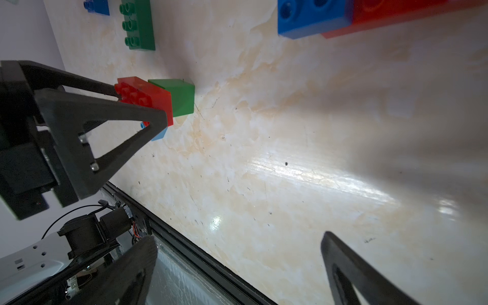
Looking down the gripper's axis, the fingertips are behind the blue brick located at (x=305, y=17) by 1.5 inches.
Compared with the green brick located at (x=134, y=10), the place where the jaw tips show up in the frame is lower.
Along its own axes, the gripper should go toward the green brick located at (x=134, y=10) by 4.9 inches to the left and 5.3 inches up.
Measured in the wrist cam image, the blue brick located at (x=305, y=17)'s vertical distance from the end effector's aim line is 4.1 inches up.
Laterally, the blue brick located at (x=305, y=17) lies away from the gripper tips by 1.3 inches to the right.
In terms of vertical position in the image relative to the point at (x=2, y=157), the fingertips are further down.
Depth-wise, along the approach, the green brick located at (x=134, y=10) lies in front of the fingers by 7.2 inches.
